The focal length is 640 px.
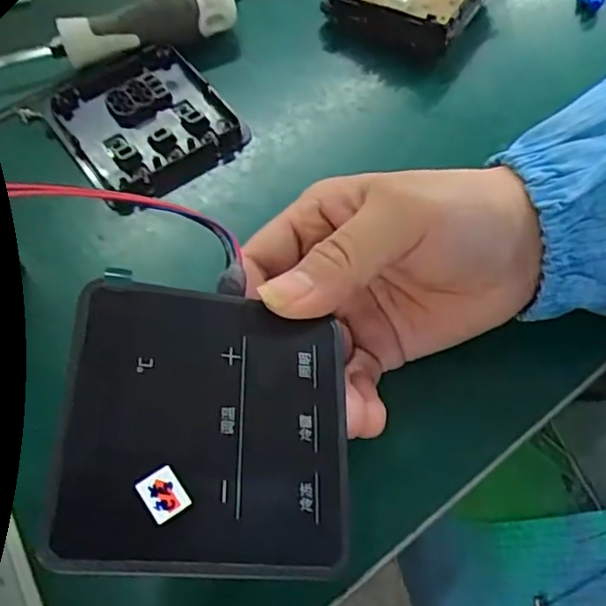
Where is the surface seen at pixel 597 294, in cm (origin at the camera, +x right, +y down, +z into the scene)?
(11.3, -0.3, 24.5)

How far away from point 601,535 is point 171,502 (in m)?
0.264

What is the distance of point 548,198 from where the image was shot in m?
0.231

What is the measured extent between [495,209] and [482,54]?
0.190 metres

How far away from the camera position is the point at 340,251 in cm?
20.7

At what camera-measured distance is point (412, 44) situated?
1.164 feet

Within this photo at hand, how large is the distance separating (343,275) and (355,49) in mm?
216

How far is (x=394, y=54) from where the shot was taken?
1.186 ft

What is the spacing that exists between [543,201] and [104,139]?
22.4cm

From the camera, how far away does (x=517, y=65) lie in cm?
38.8

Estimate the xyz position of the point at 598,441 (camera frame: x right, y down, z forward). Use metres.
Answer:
(0.173, 0.081, 0.376)

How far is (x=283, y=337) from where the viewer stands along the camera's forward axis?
20.4 centimetres

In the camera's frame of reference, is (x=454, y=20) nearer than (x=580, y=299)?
No

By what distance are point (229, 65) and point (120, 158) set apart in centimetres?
10.6

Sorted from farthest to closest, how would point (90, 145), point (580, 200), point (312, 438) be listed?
point (90, 145), point (580, 200), point (312, 438)

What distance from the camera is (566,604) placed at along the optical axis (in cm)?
34.8

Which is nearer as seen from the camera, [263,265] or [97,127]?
[263,265]

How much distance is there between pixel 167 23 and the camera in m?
0.359

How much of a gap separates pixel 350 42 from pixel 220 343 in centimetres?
24.5

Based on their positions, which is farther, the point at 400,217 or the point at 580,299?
the point at 580,299

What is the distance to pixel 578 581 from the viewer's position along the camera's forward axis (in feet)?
1.131

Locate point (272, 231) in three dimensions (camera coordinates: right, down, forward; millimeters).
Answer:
(-11, -27, 239)

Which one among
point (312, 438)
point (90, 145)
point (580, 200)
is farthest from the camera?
point (90, 145)
